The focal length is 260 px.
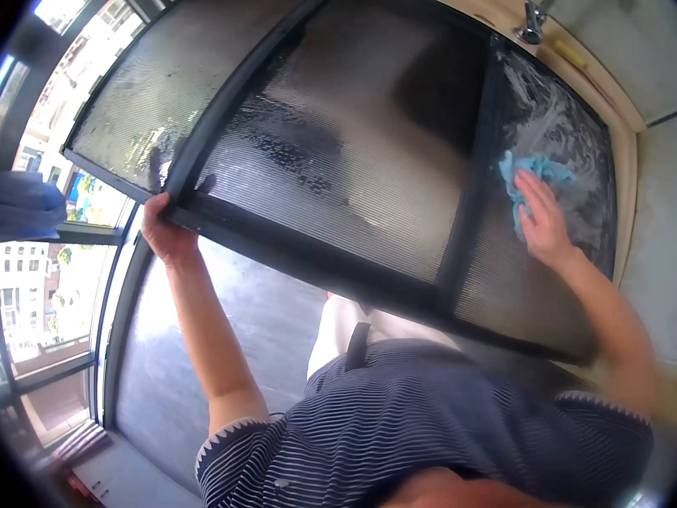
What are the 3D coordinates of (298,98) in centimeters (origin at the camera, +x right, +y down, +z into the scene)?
(-5.2, -19.1, 27.9)

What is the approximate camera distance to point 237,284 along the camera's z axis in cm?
127.8

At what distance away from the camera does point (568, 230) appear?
0.980ft

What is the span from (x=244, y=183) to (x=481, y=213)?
27.8 cm

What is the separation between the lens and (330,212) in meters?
0.270

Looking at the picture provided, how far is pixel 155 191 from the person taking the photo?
0.841ft

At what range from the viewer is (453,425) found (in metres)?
0.173

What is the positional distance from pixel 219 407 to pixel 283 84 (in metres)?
0.413

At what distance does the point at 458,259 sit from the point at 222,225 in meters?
0.262

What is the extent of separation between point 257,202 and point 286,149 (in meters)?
0.068

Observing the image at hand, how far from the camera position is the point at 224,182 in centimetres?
27.3

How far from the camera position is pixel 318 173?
27.3cm

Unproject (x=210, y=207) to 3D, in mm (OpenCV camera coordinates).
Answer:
(-145, -51, 266)

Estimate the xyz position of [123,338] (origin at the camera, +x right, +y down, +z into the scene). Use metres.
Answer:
(-1.438, 0.566, 1.216)

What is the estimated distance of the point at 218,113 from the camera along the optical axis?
257 millimetres

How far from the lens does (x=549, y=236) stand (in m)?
0.249
